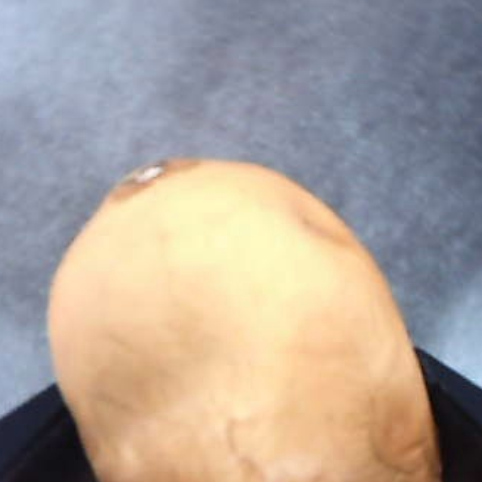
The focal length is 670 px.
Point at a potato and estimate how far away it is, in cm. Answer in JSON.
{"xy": [242, 383], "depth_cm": 9.1}
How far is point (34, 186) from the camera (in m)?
0.137
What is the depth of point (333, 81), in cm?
14.4
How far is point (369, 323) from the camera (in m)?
0.098
